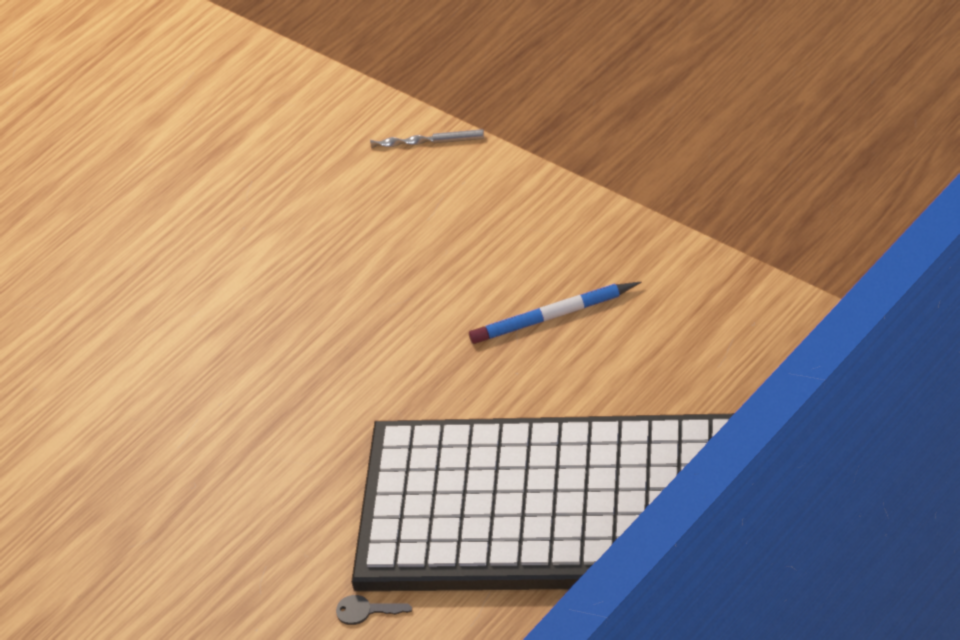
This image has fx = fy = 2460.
The z-distance from the camera to the key at (364,609) is 1.50 m.
Between the key at (364,609) and the spot at pixel (918,473), the distance is 0.47 m.
As far as I can tell, the spot at pixel (918,473) is 1.13 m from the camera.
The spot at pixel (344,149) is at a depth of 1.79 m.
The distance between the camera and the pen at (549,312) comes out to 1.64 m.
